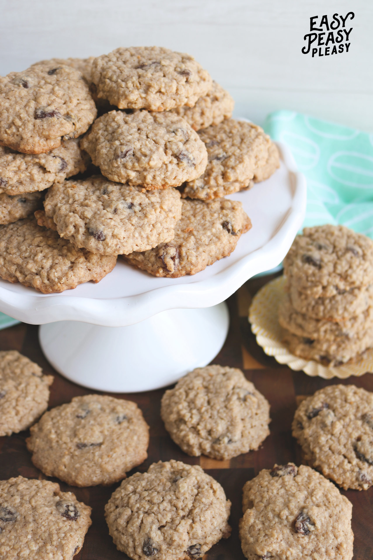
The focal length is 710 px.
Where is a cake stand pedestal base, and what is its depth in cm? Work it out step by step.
Position in the image: (136, 349)
Edge pixels: (47, 359), (225, 336)
Size in the image = √((225 - 47)² + (359 - 336)²) = 179 px
Actual size ≈ 10.8 cm
Depth = focal length · actual size / size in the image = 710 · 10.8 / 179 = 42.8 cm
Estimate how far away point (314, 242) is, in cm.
42.4
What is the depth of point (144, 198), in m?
0.338
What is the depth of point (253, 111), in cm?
52.5
